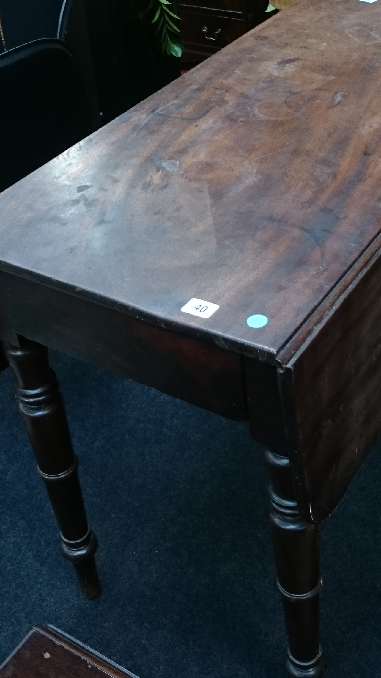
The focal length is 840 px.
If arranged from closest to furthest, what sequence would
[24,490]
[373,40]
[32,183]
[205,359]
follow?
1. [205,359]
2. [32,183]
3. [373,40]
4. [24,490]

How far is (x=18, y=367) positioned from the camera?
3.43ft

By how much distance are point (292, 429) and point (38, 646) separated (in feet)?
1.26

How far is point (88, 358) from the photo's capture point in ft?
3.06

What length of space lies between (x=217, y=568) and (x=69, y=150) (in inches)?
29.1

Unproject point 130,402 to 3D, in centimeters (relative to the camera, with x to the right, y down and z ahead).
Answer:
(-12, 13, 176)

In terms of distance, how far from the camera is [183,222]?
0.89 metres

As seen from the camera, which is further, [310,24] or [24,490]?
[24,490]

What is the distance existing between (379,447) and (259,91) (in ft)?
2.47

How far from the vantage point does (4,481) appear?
63.7 inches

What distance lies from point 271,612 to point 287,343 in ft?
2.46

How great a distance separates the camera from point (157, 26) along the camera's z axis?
6.37 ft

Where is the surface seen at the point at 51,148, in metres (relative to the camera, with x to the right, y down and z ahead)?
(-0.24, -0.33, 1.46)

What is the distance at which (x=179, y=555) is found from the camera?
1448 millimetres

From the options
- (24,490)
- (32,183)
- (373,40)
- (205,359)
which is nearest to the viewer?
(205,359)

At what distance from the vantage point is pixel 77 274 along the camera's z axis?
0.84 meters

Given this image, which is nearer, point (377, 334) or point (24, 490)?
point (377, 334)

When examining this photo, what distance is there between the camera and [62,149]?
1.48 m

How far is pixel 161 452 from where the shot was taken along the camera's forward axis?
5.37 feet

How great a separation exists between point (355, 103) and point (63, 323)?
0.47 metres

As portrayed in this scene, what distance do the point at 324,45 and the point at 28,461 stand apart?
3.11 feet

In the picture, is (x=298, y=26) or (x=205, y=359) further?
(x=298, y=26)

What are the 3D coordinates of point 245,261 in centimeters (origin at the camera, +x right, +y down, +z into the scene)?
(5, -8, 82)
